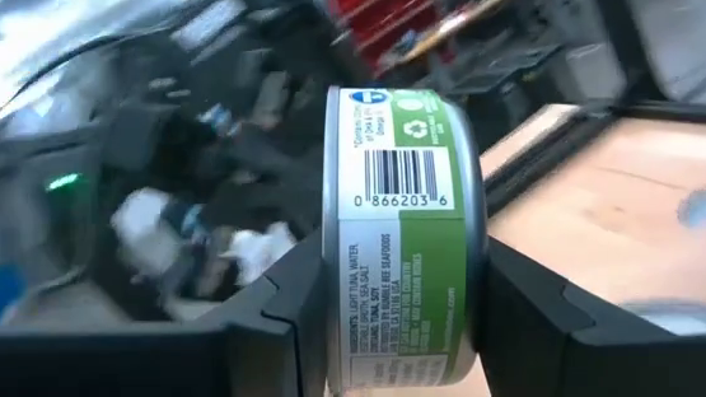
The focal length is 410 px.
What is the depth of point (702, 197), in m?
0.433
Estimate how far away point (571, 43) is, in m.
3.356
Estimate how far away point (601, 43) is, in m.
3.024
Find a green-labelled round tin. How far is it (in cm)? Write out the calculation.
Position in the image: (401, 244)
Edges: (322, 241), (482, 241)
Size in pixels = 482 - 322 = 160 px
True size ~ 3.2 cm
Depth = focal length * true size / size in pixels = 410 * 3.2 / 160 = 8.2 cm
